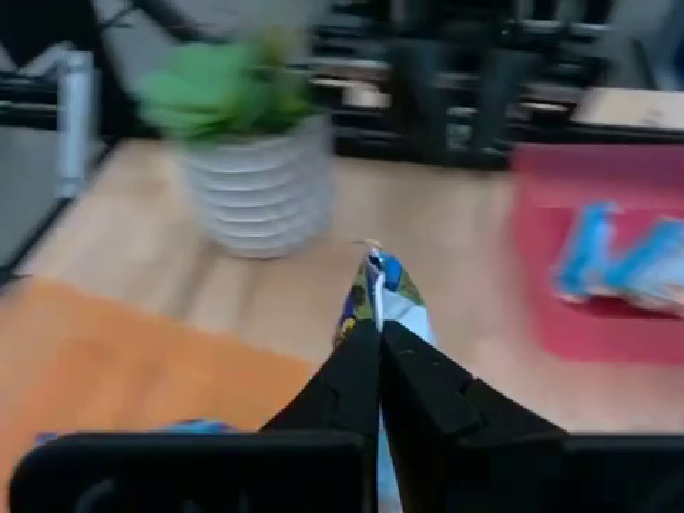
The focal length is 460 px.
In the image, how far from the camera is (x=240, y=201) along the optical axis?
14.63 inches

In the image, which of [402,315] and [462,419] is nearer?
[462,419]

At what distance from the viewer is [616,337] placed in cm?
32.4

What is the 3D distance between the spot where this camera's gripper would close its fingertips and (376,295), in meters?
0.014

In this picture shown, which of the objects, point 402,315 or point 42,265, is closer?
point 402,315

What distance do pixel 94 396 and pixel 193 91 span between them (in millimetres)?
243

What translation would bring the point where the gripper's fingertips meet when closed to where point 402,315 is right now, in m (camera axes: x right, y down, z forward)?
(0.008, -0.003, 0.017)

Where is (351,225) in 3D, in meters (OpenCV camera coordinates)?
(0.009, -0.031, 0.463)

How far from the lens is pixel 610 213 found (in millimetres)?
445

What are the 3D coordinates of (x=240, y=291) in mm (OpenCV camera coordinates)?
(-91, 31, 411)

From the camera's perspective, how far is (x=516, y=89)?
27.1 cm

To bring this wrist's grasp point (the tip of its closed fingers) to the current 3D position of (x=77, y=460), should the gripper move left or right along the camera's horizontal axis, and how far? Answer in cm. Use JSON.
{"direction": "left", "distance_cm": 2.9}

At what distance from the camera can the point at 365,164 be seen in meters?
0.526

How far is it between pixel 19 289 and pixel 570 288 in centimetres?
48.3

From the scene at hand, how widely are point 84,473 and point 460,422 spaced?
45 mm

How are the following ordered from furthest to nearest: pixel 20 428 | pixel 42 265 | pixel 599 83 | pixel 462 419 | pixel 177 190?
pixel 177 190, pixel 42 265, pixel 20 428, pixel 599 83, pixel 462 419

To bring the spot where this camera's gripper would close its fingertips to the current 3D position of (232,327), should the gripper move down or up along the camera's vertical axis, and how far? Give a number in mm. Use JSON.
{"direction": "down", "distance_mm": 40}

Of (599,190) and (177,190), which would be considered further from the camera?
(177,190)

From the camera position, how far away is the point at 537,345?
36.7 cm

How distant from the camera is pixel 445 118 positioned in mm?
267

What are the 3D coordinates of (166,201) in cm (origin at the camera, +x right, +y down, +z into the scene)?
(-19.1, -6.0, 49.6)

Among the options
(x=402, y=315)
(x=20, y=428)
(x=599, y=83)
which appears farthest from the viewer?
(x=20, y=428)

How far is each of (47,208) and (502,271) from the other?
18.55 inches

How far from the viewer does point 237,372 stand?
0.356 meters

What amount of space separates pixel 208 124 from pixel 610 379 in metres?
0.354

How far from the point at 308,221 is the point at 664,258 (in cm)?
30.1

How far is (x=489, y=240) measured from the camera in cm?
44.3
